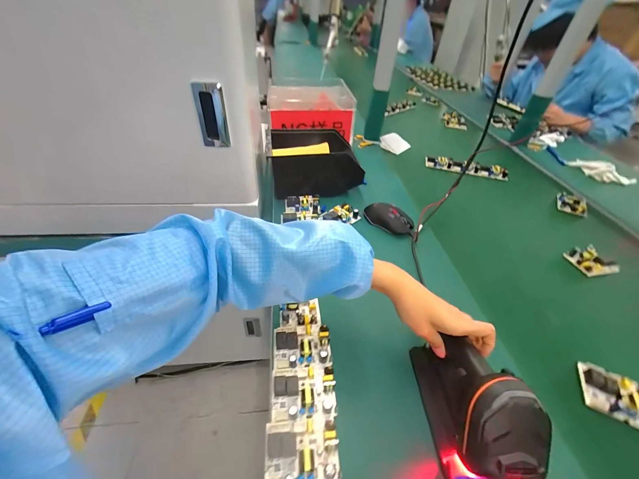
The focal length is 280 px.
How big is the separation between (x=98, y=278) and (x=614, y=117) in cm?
185.9

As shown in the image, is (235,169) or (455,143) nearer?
(235,169)

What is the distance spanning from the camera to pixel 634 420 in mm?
359

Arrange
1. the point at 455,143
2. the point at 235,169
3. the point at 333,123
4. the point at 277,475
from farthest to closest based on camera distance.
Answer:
the point at 455,143
the point at 333,123
the point at 235,169
the point at 277,475

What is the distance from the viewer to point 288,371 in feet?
1.239

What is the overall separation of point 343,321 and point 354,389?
0.373 feet

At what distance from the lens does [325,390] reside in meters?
0.362

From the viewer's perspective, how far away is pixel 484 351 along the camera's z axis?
0.343 metres

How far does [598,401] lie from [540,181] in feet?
2.279

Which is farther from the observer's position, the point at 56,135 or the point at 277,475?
the point at 56,135

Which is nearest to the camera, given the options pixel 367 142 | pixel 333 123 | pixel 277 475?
pixel 277 475

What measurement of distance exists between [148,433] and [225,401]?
0.249 meters

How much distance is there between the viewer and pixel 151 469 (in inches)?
33.61

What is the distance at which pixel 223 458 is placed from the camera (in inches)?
35.41

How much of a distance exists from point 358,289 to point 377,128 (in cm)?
76.7

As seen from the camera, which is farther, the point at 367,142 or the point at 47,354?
the point at 367,142

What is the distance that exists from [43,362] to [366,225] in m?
0.537

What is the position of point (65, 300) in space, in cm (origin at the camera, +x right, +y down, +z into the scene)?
(-19.5, 4.7, 21.5)

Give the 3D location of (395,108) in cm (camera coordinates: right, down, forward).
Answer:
(35.5, -60.9, 130.3)

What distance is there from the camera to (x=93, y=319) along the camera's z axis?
224 mm

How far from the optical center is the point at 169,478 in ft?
2.754

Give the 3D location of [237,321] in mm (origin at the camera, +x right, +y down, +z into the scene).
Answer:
(-251, 253, 861)

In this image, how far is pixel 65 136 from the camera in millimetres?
498
